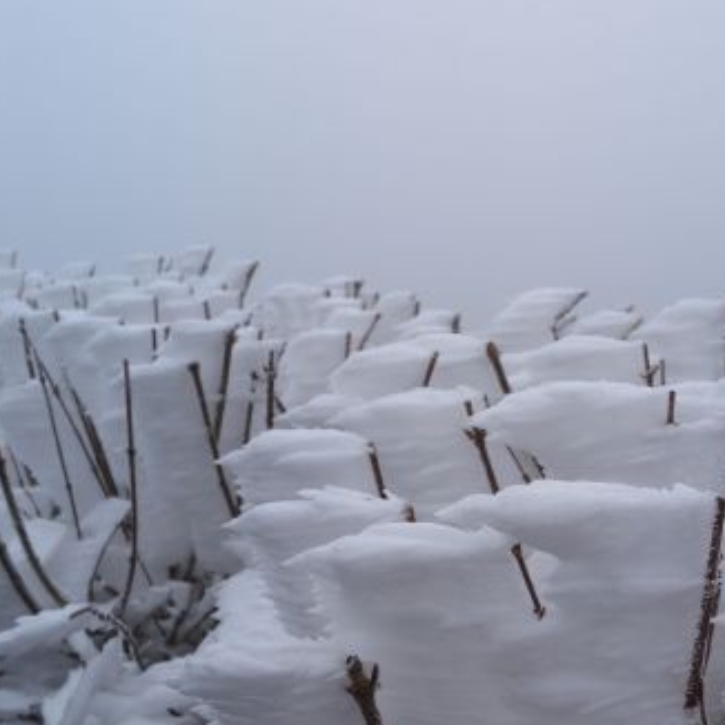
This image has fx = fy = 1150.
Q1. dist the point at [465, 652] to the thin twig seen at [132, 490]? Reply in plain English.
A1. They're about 19.0 inches apart.

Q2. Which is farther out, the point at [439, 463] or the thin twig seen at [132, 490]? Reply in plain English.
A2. The more distant is the thin twig seen at [132, 490].

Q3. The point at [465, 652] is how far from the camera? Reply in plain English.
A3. That's 18.8 inches.

